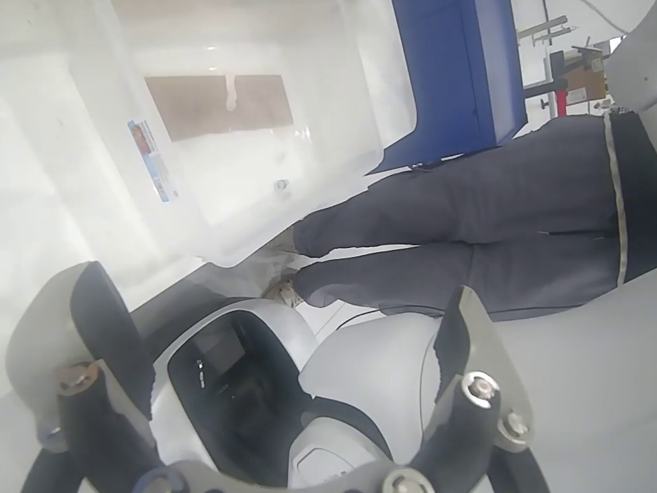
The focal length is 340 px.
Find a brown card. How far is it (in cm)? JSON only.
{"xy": [194, 106], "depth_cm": 34.0}
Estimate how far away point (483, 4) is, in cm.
70.6
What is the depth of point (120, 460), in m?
0.07
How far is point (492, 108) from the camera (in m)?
0.73
